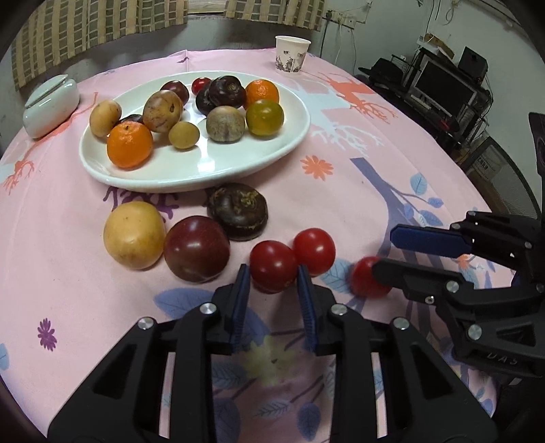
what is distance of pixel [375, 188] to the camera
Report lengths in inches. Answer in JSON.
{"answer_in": 7.9}
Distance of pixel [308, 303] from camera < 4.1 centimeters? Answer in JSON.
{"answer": false}
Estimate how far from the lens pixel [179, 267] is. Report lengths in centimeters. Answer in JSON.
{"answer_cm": 10.2}
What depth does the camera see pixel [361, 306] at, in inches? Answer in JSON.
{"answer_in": 5.1}
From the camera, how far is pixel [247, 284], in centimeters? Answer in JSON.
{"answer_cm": 10.8}
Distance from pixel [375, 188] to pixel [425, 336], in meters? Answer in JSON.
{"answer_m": 0.155}
